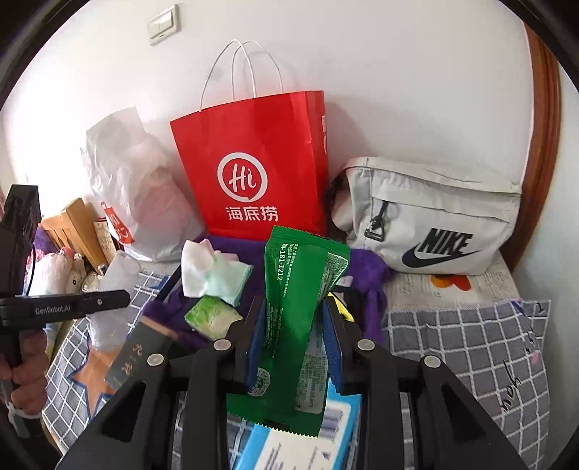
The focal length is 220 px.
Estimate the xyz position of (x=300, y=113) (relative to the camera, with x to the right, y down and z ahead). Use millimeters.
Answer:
(8, -168, 247)

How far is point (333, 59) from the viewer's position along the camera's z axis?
274mm

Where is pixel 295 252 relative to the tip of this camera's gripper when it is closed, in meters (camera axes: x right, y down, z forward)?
(0.000, -0.033, 0.007)

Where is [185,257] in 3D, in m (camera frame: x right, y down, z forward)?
(-0.164, 0.017, 0.311)

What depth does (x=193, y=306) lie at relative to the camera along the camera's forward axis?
31.3 cm

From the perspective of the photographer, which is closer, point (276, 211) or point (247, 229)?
point (276, 211)

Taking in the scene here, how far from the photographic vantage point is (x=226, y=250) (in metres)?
0.404

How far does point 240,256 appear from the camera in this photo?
1.305 feet

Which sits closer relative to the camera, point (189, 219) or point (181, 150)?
point (181, 150)

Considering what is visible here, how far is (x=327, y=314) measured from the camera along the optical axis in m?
0.109

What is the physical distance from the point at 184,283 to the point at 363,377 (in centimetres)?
30.8

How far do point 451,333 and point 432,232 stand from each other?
0.152 meters

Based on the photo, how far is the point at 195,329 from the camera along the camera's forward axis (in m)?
0.278

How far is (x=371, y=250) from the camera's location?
0.337m

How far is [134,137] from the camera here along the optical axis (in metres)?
0.271

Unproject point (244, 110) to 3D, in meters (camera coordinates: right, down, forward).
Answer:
(-0.067, -0.183, 0.256)

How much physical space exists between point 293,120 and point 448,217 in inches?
10.19

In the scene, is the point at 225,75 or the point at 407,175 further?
the point at 225,75

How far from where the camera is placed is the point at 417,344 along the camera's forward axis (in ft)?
0.795

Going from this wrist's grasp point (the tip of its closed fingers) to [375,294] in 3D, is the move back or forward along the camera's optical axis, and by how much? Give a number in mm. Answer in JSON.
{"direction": "forward", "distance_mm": 153}

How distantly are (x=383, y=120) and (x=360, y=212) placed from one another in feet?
0.587

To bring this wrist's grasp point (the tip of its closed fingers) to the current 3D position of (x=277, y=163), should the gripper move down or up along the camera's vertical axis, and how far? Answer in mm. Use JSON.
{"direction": "up", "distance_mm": 152}

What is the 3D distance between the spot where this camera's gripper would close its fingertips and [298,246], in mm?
38

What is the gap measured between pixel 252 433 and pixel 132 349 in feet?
0.611

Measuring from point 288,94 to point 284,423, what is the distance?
31.8 centimetres
